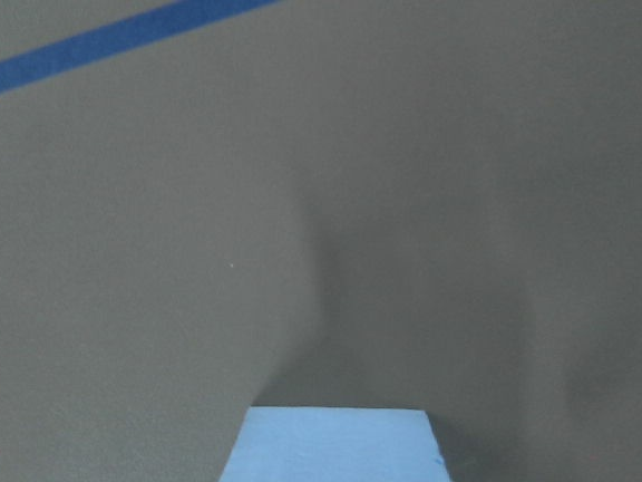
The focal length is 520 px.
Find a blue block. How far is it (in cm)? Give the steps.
Position in the image: (311, 471)
Endpoints: (224, 471), (446, 471)
Apparent size = 446 - 224 = 222 px
Actual size ≈ 5.8 cm
Distance = focal length * actual size / apparent size = 520 * 5.8 / 222 = 13.6 cm
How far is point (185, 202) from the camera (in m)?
0.178
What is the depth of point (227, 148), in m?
0.175
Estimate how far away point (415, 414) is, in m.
0.176
